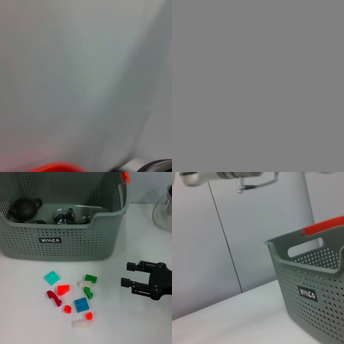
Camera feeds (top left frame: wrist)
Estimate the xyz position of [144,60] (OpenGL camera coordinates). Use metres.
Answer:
(0.170, 0.073, -0.643)

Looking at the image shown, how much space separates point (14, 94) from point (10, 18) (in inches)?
3.96

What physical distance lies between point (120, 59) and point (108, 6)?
14.6 centimetres

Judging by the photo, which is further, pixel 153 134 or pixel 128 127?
pixel 153 134

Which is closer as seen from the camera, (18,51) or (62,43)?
(18,51)

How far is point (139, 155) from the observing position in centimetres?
92.6

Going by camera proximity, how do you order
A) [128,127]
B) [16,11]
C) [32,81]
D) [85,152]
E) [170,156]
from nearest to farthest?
[16,11]
[32,81]
[85,152]
[128,127]
[170,156]

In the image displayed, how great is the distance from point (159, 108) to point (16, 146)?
0.668 meters

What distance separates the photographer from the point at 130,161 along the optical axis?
33.60 inches

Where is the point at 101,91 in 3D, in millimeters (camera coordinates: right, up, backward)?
(35, -12, -493)

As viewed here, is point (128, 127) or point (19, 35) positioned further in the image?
point (128, 127)

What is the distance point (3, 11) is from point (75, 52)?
143 mm

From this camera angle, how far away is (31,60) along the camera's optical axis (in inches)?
11.89

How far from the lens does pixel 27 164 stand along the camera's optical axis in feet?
1.235

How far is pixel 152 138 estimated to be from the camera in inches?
35.24

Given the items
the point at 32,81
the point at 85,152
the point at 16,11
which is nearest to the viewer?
the point at 16,11

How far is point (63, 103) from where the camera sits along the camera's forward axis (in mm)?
394

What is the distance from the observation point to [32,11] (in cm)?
27.6

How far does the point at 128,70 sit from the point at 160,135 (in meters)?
0.427

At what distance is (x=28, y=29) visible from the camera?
281 mm

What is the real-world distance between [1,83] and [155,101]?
0.705 meters

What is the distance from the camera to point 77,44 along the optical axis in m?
0.365

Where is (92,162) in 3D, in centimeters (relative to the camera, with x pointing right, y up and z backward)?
(1.7, -20.5, -58.6)
